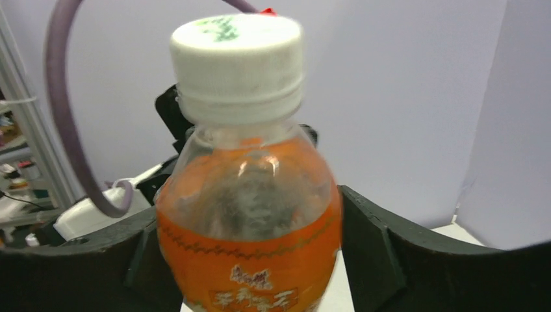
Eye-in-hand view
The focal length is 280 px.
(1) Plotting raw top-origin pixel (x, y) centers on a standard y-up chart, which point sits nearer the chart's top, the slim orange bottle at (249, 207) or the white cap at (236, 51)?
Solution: the slim orange bottle
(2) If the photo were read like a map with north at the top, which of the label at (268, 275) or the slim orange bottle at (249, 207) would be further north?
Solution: the slim orange bottle
